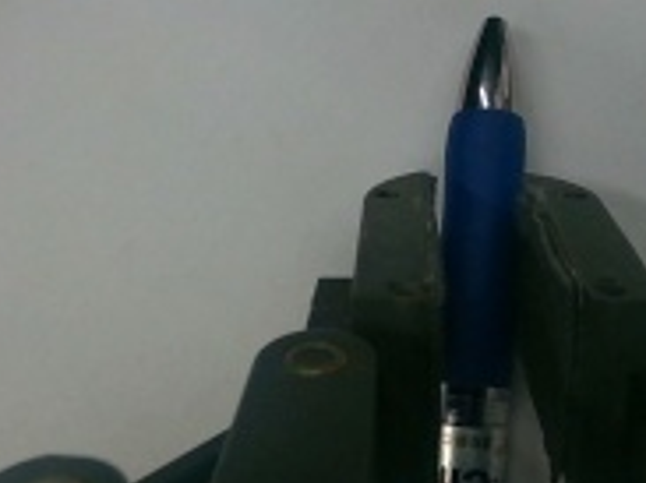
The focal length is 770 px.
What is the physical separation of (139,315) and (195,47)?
4.8 cm

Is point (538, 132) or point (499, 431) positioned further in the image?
point (538, 132)

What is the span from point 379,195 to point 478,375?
2.5cm

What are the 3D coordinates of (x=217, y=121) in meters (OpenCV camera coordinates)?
(-0.018, -0.021, 0.135)

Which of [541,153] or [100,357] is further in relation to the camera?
[100,357]

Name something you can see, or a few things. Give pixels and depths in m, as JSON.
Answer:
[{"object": "blue pen", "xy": [478, 248], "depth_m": 0.091}]

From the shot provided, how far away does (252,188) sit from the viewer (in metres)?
0.130

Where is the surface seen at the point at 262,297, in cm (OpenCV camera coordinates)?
(-0.9, 0.9, 12.6)

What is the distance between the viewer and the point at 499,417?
0.089 metres

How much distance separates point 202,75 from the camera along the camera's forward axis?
138 millimetres

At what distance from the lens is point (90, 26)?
0.488ft

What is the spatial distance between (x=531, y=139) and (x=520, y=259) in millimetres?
25

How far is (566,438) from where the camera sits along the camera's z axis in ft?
0.242

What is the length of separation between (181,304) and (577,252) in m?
0.074

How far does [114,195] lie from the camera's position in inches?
5.50

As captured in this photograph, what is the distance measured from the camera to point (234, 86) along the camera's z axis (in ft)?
0.443

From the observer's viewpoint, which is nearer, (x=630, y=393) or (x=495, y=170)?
(x=630, y=393)

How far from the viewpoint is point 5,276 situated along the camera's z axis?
5.70 inches
